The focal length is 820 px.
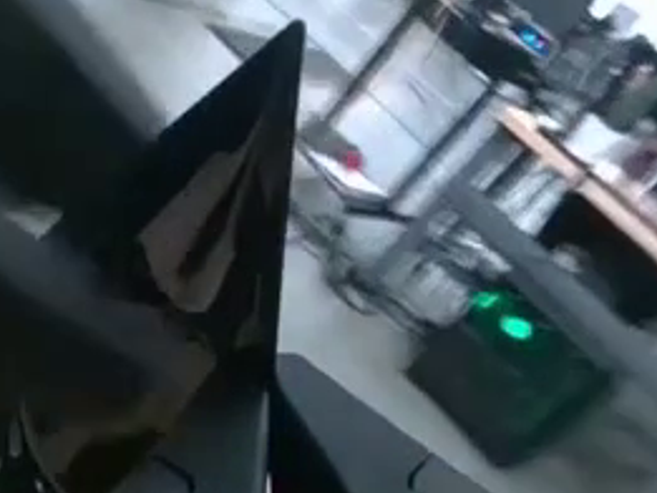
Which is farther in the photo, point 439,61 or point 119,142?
point 439,61

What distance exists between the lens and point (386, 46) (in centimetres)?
362.1

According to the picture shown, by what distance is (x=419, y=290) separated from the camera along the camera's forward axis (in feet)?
10.413

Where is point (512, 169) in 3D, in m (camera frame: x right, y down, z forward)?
(0.659, -0.285, 3.215)

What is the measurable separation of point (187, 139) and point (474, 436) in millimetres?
2755

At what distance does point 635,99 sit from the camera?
333.4 centimetres

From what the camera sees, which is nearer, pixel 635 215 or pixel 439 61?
pixel 635 215

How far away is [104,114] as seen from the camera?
0.356ft

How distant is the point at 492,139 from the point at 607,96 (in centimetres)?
46.3

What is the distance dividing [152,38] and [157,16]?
14.00 inches

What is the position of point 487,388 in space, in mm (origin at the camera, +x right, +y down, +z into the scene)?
(487, 453, 2747)

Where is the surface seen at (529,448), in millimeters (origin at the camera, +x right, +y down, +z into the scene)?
(622, 645, 2765)

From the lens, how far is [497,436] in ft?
8.948

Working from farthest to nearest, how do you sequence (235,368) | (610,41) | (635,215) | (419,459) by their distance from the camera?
(610,41) > (635,215) > (235,368) > (419,459)

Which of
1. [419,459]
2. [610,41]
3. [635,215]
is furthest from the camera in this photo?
[610,41]

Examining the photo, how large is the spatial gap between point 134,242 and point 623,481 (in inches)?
131.38

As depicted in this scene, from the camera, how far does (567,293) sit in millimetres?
2724

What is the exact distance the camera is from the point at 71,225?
110 millimetres

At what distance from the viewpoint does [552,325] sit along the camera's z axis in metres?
2.717

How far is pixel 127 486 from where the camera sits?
0.067m

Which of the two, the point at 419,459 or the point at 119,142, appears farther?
the point at 119,142

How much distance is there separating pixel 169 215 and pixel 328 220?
10.364 ft

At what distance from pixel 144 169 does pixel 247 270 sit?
0.064 feet
